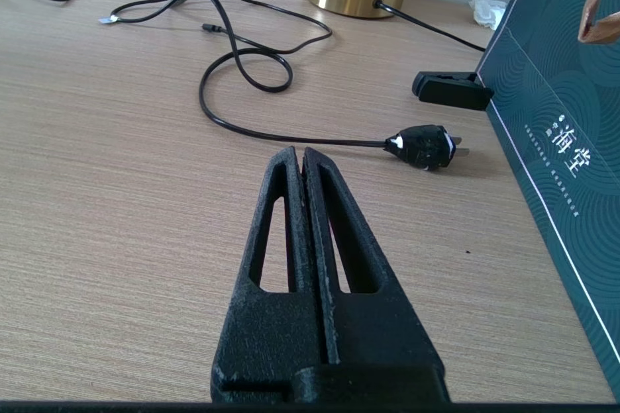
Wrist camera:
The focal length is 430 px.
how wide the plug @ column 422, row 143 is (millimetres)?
33 mm
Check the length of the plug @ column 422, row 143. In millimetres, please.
51 mm
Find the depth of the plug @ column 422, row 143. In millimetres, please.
307 mm
